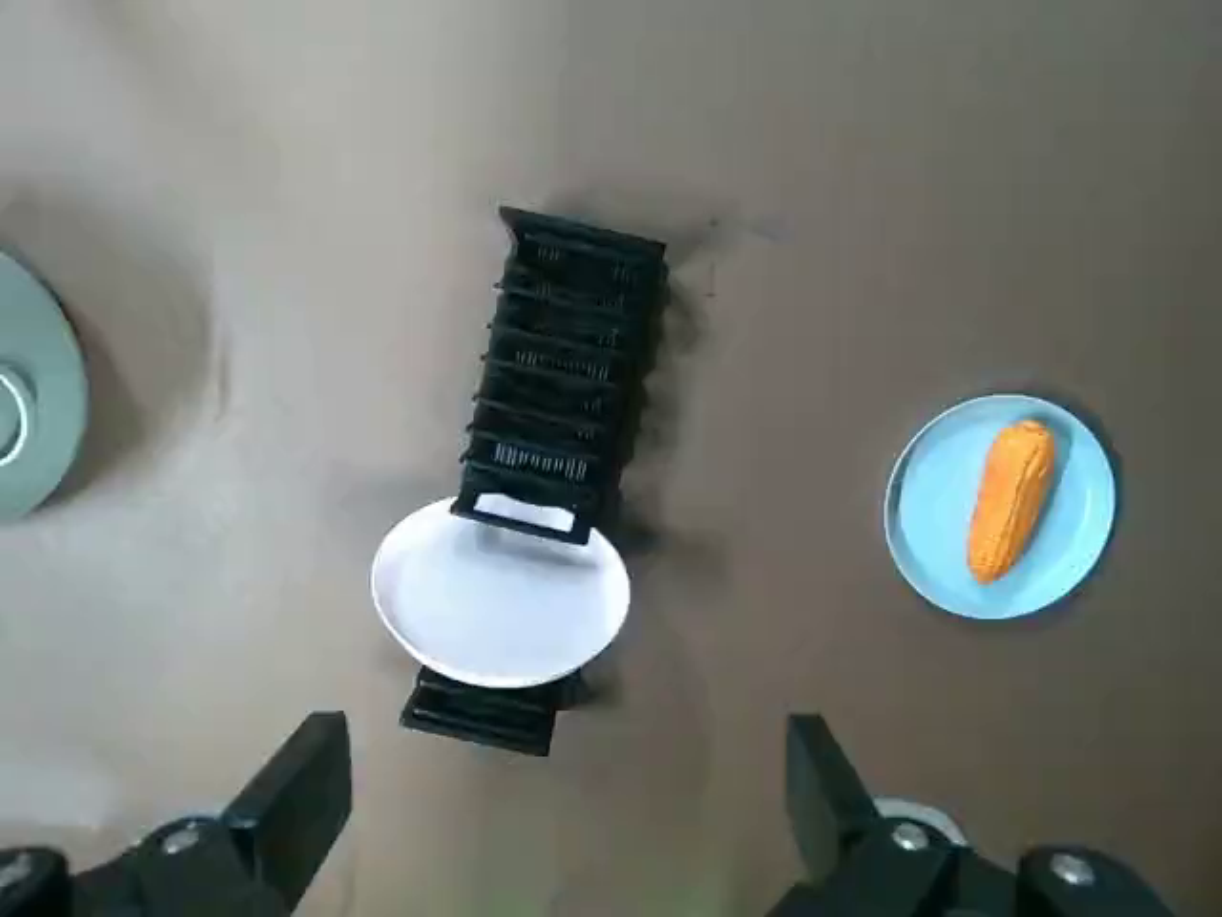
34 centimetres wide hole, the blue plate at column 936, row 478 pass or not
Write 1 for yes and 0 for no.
1
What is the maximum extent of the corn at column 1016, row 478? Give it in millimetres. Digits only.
132
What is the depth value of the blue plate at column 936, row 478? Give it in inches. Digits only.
23.8
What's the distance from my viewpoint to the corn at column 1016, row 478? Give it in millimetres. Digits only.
564
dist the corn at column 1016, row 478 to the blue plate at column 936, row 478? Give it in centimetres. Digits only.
6.0
